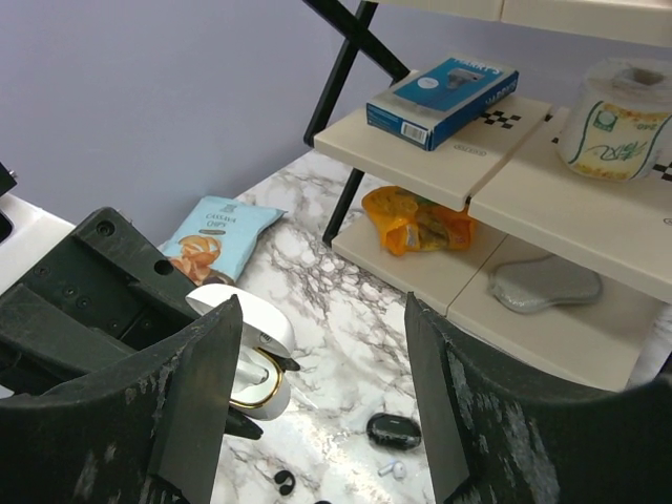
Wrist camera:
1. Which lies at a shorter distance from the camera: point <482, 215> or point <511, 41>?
Point <482, 215>.
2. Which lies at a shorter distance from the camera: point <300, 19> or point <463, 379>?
Point <463, 379>.
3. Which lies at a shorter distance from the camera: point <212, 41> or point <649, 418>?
Point <649, 418>.
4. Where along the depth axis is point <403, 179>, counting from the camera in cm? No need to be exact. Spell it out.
Forty-nine centimetres.
